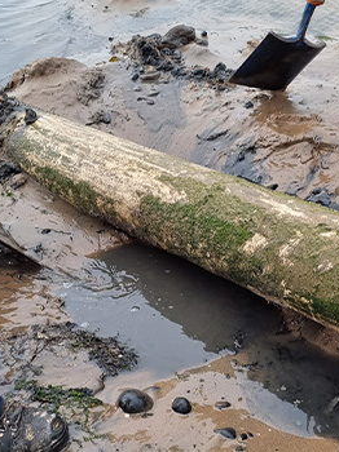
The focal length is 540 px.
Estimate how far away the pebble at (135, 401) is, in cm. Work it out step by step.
Endpoints: (116, 401), (153, 401)
Physical span ≈ 16.1 cm
Span in the image = 153 − 116 = 37 px
Depth = focal length × physical span / span in the image = 540 × 16.1 / 37 = 235.0 cm
